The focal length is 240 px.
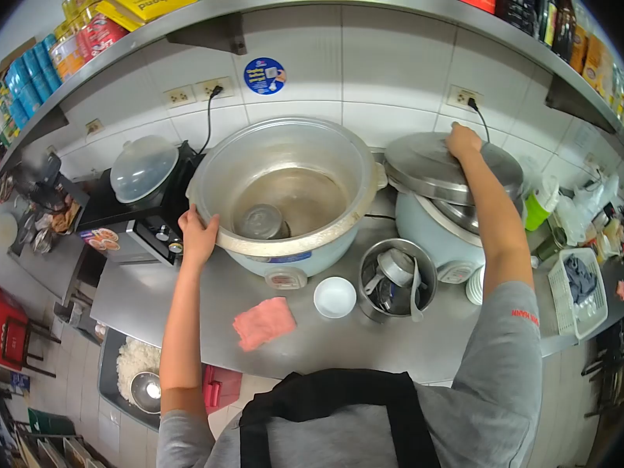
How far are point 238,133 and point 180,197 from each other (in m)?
0.239

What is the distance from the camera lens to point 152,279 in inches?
27.62

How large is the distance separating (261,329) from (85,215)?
4.861 feet

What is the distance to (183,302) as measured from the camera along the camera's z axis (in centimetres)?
33.7

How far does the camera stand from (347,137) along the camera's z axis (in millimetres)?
578

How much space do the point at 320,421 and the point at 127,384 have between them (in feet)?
3.053

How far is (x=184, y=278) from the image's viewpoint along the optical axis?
0.352 metres

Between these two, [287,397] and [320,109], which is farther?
[320,109]

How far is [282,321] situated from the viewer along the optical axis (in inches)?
22.76

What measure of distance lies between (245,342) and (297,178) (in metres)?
0.504

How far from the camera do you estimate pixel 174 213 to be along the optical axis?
1.850 feet

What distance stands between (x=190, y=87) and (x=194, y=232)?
1.661ft

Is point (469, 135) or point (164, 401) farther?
point (469, 135)

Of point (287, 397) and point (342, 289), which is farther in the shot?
point (342, 289)

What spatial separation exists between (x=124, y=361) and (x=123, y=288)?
1.031ft

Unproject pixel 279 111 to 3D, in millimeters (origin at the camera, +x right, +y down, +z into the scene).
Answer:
(-97, -375, 663)

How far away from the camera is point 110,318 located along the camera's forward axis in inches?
25.10

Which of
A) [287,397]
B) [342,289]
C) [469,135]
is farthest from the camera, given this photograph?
[342,289]

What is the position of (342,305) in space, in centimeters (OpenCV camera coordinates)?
(7.9, 18.2, 58.9)

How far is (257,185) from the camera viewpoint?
0.722 m

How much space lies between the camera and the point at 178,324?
0.320m

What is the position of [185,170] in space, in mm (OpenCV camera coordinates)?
(-367, -189, 616)

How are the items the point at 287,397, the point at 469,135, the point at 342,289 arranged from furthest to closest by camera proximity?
the point at 342,289 > the point at 469,135 > the point at 287,397
